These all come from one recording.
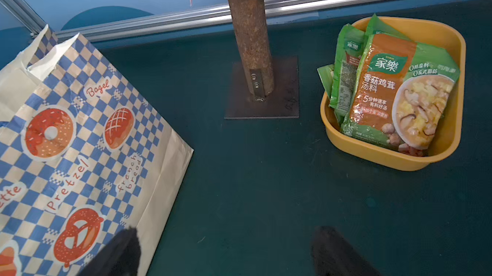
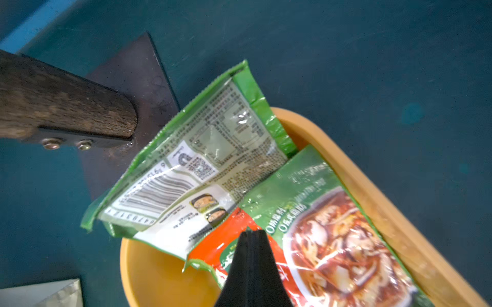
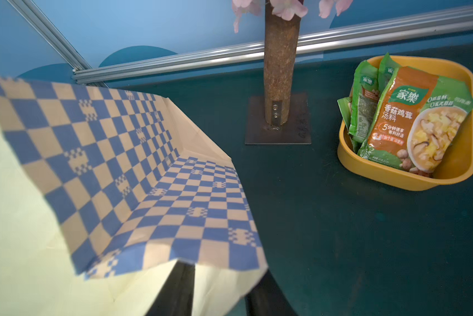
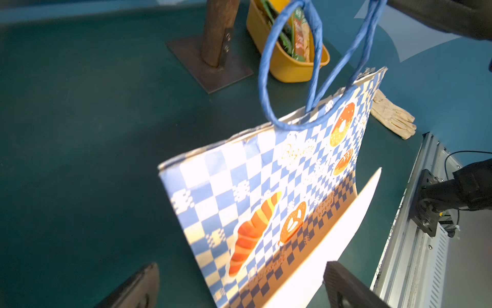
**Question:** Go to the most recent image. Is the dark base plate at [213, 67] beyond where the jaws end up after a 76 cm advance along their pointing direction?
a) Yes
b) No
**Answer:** b

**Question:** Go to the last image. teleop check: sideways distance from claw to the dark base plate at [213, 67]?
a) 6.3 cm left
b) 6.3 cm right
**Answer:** a

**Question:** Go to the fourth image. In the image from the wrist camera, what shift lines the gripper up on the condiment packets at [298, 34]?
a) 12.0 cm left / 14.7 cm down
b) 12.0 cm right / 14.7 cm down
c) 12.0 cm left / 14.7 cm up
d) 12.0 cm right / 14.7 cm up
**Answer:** d

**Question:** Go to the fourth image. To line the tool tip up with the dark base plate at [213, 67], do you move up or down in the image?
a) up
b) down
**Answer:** a

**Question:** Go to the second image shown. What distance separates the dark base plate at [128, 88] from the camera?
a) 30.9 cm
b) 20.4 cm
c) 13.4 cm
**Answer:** b

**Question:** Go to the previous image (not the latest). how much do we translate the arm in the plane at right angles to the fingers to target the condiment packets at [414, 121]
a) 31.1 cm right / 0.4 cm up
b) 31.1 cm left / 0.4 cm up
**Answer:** a

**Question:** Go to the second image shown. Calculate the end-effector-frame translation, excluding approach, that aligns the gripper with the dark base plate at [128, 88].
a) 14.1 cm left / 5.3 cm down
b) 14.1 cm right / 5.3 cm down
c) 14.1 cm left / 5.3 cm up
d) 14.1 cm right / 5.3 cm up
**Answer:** c

